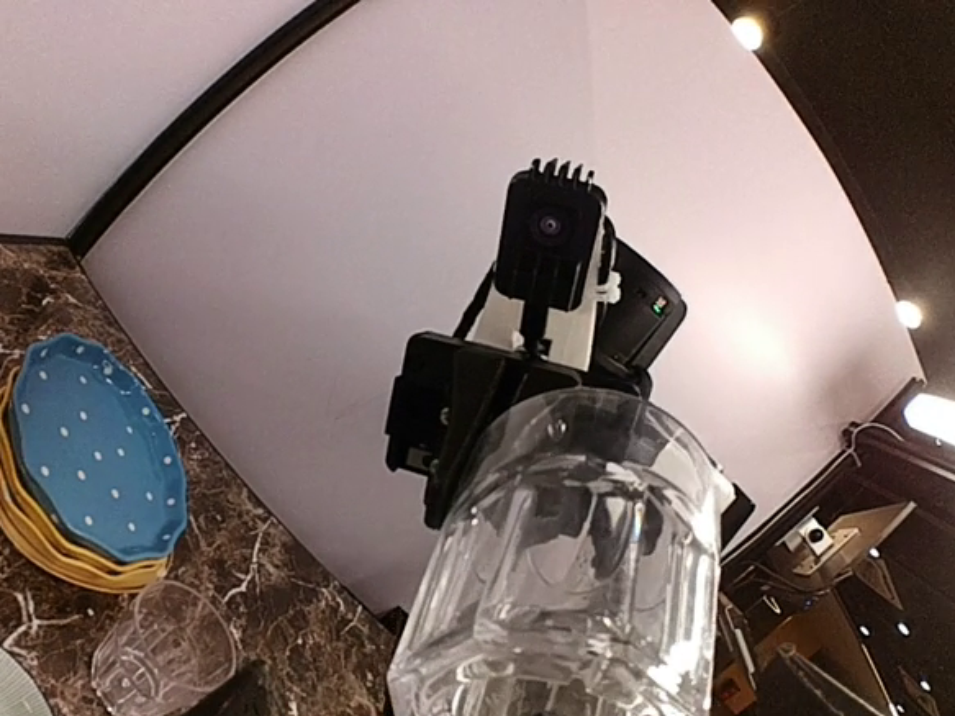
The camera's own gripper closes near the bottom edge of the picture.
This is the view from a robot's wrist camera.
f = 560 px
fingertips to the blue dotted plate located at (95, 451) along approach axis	9.7 inches
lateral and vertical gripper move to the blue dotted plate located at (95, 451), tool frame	Left by 13.0 inches, down by 3.9 inches
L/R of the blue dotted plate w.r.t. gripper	Left
